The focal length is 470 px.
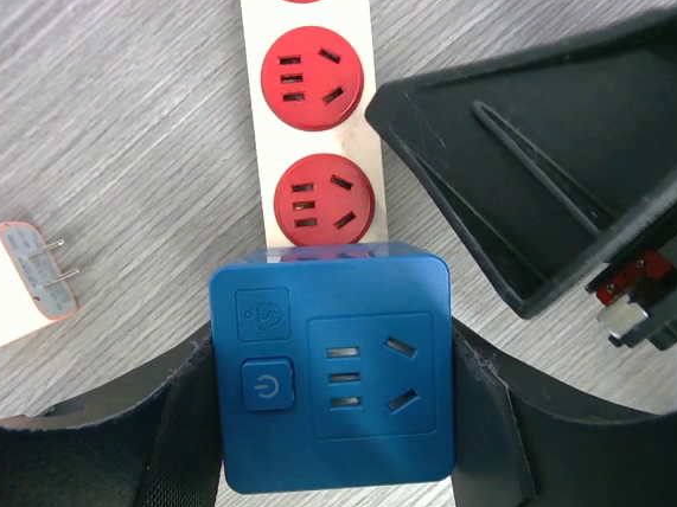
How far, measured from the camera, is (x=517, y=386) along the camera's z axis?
0.281 ft

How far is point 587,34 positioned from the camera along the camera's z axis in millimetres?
93

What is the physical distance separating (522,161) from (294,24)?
10.2cm

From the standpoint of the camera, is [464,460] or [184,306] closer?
[464,460]

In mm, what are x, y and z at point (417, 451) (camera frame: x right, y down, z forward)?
(20, 49, 113)

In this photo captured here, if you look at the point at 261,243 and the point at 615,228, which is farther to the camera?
the point at 261,243

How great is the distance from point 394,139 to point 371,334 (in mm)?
58

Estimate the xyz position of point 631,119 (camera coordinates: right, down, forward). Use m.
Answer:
(0.061, -0.028, 0.095)

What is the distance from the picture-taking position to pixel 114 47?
0.635 ft

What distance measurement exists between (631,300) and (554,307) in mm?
113

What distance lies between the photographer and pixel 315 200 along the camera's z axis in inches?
6.64

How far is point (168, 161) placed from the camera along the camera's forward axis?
19.8 cm

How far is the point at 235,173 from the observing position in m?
0.199

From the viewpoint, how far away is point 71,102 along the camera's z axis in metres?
0.195

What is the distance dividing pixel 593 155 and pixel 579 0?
13.9 centimetres

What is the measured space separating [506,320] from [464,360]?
0.108 metres

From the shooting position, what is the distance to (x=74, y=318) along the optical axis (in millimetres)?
202

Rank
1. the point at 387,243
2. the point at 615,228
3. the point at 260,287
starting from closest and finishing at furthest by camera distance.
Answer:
the point at 615,228 < the point at 260,287 < the point at 387,243

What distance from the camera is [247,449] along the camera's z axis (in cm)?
11.3

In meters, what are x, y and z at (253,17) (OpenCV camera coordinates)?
(-0.030, -0.084, 0.167)

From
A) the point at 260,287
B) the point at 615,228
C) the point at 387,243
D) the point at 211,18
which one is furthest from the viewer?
the point at 211,18

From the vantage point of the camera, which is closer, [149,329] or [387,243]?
[387,243]

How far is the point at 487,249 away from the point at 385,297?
2.8 cm
